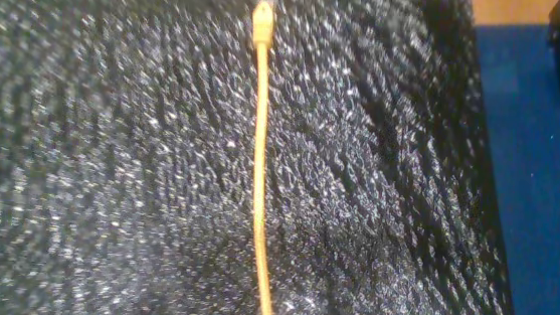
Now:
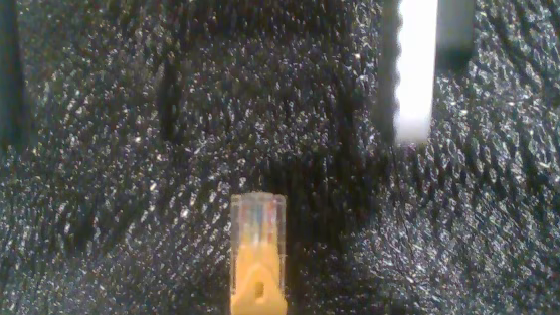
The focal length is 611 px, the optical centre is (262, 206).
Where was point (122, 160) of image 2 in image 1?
out of view
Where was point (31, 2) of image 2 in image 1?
out of view
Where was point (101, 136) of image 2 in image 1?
out of view
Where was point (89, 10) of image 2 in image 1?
out of view
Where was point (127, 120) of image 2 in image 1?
out of view
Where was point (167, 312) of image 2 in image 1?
out of view
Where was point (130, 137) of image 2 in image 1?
out of view
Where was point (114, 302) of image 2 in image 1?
out of view
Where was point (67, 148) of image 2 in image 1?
out of view
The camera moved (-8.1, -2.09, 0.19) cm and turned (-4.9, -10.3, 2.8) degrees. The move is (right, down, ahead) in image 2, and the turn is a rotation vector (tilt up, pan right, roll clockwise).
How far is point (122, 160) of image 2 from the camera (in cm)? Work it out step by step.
Match in image 1: out of view, so can't triangulate
Estimated depth ≈ 38.7 cm
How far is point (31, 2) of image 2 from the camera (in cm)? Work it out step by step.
Match in image 1: out of view, so can't triangulate
Estimated depth ≈ 41.0 cm
